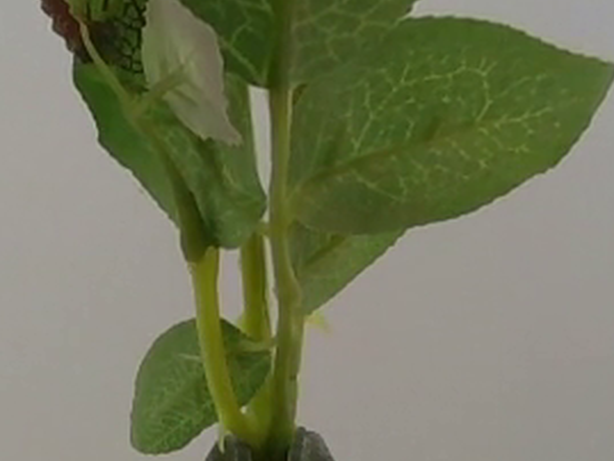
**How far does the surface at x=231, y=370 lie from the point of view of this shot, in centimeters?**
about 12.8 centimeters

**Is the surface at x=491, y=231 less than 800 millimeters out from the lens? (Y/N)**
Y

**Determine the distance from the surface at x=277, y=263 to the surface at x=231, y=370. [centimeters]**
about 1.7 centimeters

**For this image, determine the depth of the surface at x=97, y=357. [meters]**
about 0.557 meters

